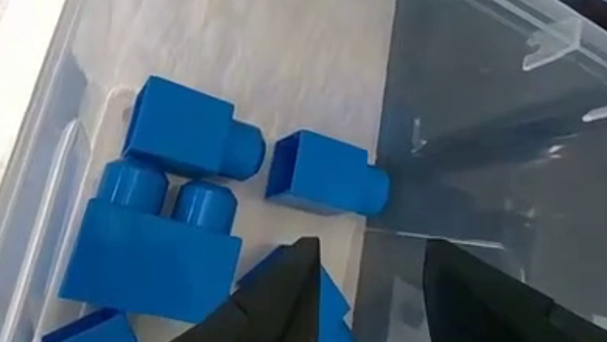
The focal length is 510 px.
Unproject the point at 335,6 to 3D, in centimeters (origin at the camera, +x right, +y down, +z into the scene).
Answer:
(1.8, -9.5, 29.0)

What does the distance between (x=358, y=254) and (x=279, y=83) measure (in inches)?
4.07

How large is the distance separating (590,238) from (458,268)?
11.0 cm

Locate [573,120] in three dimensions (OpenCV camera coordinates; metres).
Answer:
(0.094, -0.018, 0.173)

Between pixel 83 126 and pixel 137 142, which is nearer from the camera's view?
pixel 137 142

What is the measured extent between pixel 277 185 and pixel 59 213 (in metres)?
0.10

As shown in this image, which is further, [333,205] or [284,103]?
[284,103]

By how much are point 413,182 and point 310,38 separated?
99 millimetres

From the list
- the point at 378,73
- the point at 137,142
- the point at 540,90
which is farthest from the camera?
the point at 378,73

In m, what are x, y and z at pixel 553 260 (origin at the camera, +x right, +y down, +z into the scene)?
(0.090, 0.032, 0.180)

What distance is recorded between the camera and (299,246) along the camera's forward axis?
10.0 cm

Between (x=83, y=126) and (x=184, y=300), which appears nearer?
(x=184, y=300)

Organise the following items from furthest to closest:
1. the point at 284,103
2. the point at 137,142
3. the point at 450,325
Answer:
the point at 284,103 > the point at 137,142 > the point at 450,325

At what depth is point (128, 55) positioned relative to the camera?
0.24 metres

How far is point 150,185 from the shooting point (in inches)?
8.03

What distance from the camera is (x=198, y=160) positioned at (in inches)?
8.13

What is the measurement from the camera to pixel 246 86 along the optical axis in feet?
0.86

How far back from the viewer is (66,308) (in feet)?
0.70

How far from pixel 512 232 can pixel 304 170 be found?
93mm

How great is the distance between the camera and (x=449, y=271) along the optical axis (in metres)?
0.08

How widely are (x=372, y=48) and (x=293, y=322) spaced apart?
250mm

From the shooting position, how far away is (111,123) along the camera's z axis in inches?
9.08

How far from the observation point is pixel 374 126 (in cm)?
29.4
